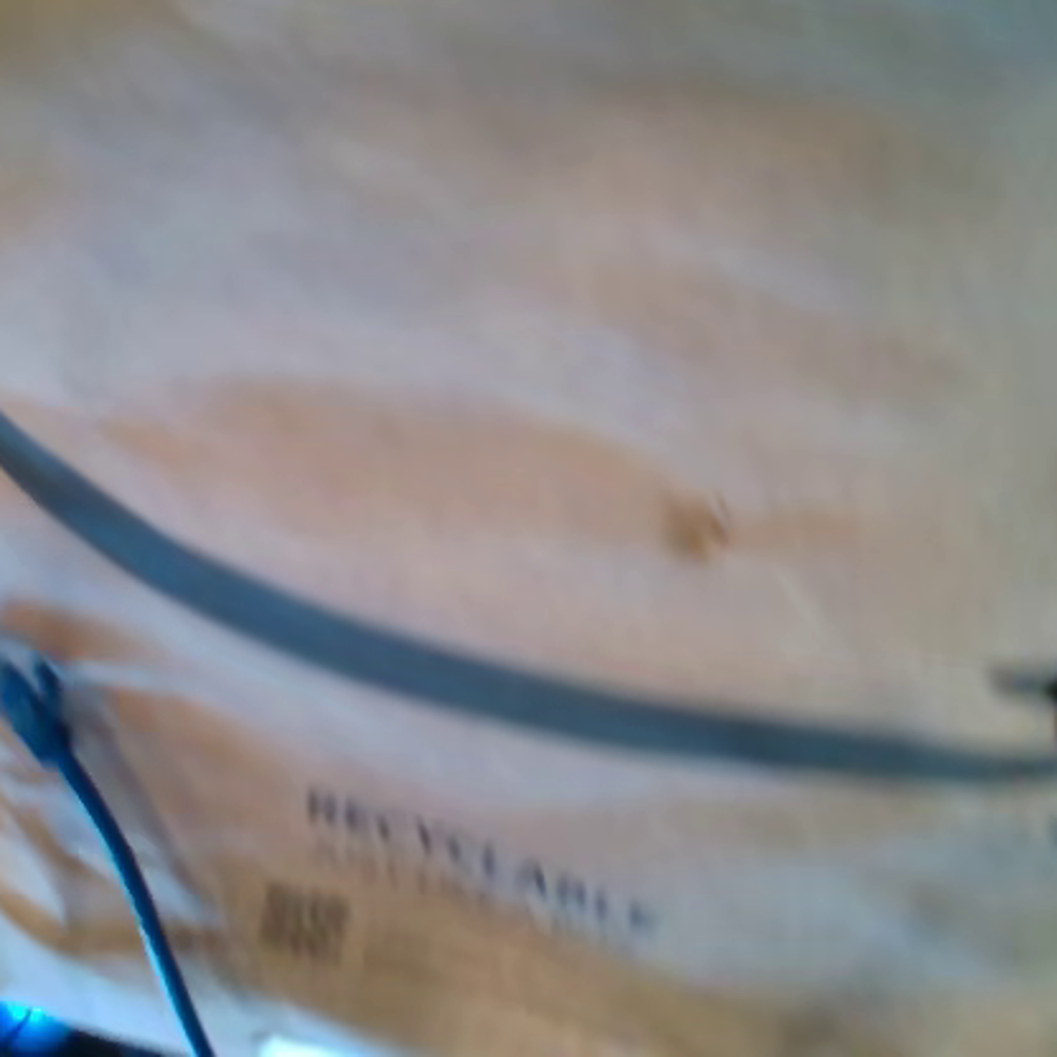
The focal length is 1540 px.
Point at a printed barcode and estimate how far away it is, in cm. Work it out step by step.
Pixel: (303, 923)
Opposite edges: (261, 916), (346, 932)
Apparent span = √((346 − 261)² + (932 − 916)²) = 86 px
Real span ≈ 2.4 cm
Distance = focal length × real span ÷ apparent span = 1540 × 2.4 ÷ 86 = 43.0 cm
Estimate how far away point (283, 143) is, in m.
0.253
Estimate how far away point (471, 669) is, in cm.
32.7
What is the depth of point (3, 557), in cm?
35.3
